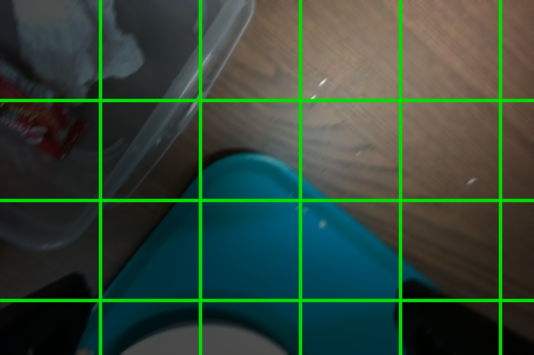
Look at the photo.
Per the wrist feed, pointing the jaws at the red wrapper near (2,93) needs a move up.
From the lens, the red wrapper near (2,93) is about 189 millimeters away.
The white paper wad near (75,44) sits 177 millimeters from the camera.
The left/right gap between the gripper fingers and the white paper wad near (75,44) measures 93 millimeters to the left.
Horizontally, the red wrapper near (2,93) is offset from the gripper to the left.
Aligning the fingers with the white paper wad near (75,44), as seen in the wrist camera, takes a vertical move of 61 millimeters up.
